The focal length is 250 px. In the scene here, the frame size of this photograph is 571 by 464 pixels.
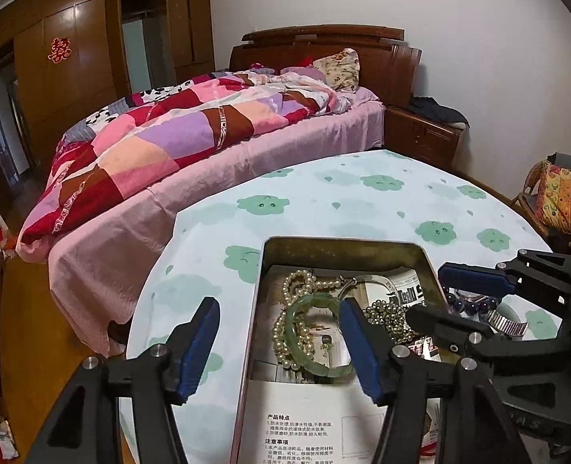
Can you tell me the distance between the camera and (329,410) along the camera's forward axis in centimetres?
13.8

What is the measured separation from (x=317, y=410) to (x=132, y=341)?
0.630 ft

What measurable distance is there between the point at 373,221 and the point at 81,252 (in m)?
0.712

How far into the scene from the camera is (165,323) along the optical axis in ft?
0.619

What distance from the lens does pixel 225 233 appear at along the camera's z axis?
27.8cm

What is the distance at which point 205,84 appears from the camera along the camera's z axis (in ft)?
3.508

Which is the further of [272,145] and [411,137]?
[411,137]

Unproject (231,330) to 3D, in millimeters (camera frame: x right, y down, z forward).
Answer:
(-44, 81, 188)

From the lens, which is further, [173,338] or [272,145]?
[272,145]

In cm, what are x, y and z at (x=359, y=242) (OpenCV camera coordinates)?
(6.6, 0.9, 21.2)

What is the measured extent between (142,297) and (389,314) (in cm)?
25.6

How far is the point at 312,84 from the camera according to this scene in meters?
1.252

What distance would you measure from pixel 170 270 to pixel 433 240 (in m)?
0.312

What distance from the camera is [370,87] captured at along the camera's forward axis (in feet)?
4.858

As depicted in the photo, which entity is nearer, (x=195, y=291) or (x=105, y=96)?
(x=195, y=291)

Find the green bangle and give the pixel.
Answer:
(314, 339)

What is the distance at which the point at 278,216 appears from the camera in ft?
0.991

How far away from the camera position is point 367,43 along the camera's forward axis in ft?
4.431

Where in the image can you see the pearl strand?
(296,283)

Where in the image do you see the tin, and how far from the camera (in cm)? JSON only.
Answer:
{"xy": [340, 243], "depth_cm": 21.5}
